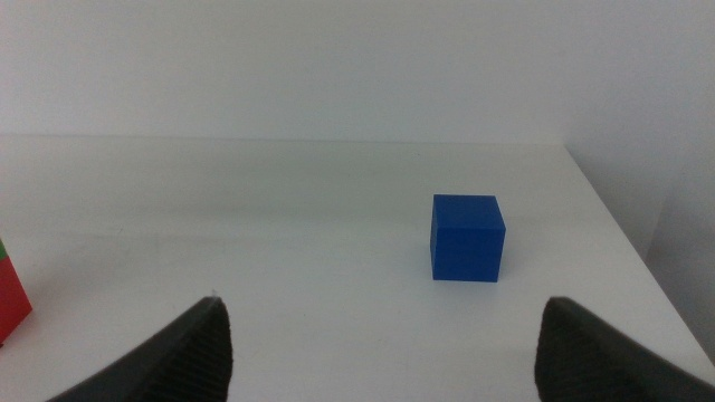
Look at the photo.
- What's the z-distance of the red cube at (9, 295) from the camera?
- 34.0 centimeters
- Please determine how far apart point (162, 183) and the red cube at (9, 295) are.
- 21.1 centimeters
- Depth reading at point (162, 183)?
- 53.2 centimeters
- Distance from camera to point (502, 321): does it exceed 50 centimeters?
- nope
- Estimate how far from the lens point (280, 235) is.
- 45.3 centimeters
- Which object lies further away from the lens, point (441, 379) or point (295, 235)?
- point (295, 235)
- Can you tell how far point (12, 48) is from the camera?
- 61.3 centimeters
